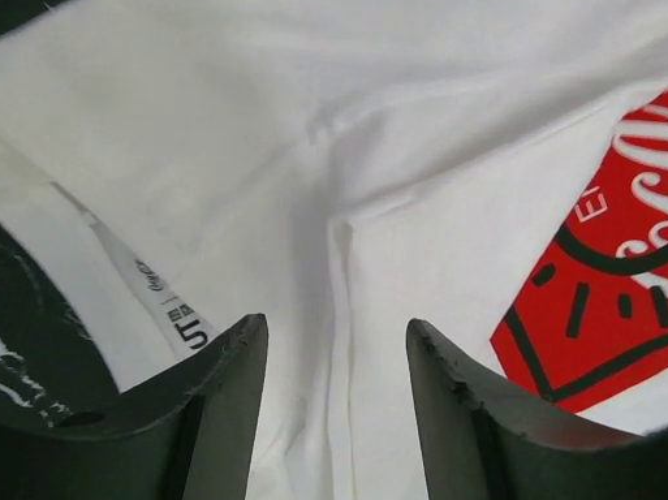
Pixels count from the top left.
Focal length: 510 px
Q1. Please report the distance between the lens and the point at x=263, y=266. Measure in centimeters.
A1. That's 22.2cm.

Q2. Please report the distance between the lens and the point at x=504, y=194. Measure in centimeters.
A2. That's 21.8cm.

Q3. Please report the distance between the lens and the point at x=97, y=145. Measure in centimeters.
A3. That's 21.3cm.

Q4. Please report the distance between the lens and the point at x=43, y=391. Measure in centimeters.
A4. That's 22.8cm.

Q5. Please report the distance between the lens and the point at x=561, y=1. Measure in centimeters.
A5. That's 21.0cm.

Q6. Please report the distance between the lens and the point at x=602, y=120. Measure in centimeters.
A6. That's 21.3cm.

